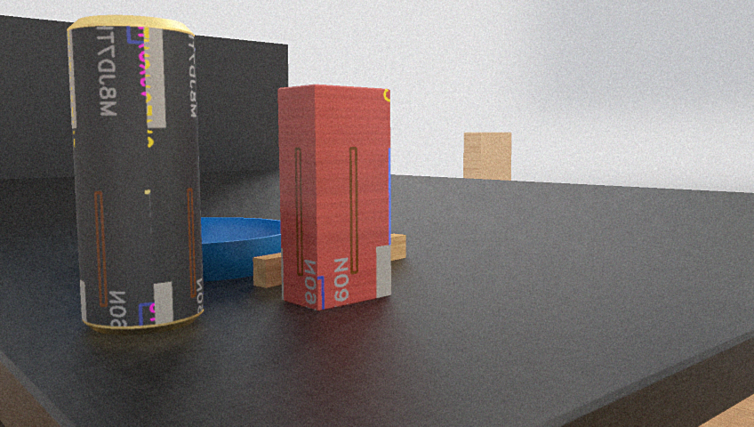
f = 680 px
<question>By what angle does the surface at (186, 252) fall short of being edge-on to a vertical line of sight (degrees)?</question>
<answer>approximately 0°</answer>
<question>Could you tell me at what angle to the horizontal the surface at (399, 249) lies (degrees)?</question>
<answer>approximately 90°</answer>
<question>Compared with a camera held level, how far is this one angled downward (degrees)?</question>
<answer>approximately 6°</answer>
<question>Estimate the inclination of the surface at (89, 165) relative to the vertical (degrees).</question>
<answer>approximately 0°</answer>
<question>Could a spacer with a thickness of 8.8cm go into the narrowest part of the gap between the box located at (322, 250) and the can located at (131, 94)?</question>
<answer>nope</answer>
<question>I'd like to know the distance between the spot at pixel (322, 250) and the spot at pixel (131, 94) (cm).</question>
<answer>approximately 11.2cm</answer>
